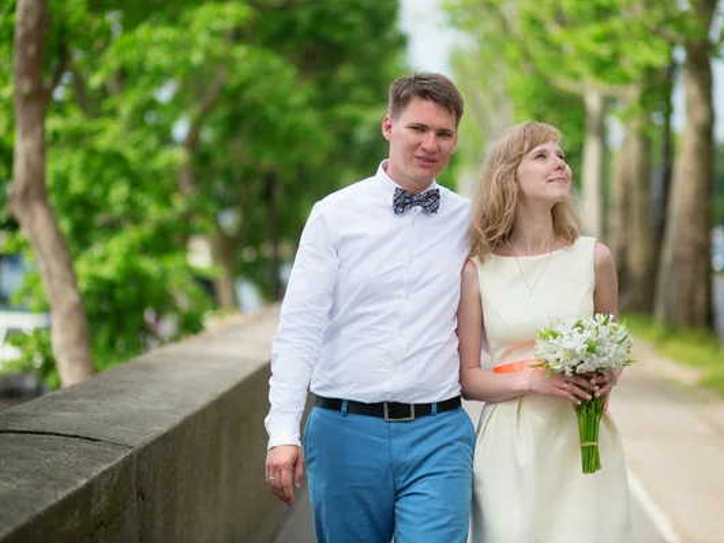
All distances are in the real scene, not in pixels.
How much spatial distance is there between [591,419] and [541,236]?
2.07 feet

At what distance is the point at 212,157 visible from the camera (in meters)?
29.9

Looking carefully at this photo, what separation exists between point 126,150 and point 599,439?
13.4m

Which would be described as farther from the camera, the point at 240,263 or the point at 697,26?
the point at 240,263

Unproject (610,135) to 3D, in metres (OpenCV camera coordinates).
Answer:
(7.78, -4.25, 35.57)

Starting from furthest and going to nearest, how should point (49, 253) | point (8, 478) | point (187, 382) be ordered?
point (49, 253)
point (187, 382)
point (8, 478)

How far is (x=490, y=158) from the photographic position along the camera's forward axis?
12.5ft

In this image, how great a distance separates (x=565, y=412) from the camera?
11.8ft

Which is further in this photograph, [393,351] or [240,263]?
[240,263]

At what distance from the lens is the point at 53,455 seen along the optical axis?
311 cm

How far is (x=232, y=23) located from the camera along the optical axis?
756 inches

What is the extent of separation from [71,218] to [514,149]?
13.4m

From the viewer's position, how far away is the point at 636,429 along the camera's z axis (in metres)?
11.2

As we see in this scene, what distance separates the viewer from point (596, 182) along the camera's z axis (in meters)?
30.4

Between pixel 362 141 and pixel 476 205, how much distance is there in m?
31.6

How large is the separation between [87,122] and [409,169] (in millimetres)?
13296

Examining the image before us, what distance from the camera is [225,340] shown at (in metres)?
7.99

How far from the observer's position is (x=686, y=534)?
277 inches

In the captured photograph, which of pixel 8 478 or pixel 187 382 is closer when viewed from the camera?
pixel 8 478

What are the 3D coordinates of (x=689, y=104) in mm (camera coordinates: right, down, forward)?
(5660, -2890, 19657)

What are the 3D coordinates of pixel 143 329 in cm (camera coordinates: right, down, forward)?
(-314, 83, 1620)

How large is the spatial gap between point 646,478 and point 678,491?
0.47 metres

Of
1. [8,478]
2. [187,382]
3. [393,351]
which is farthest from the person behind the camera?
[187,382]
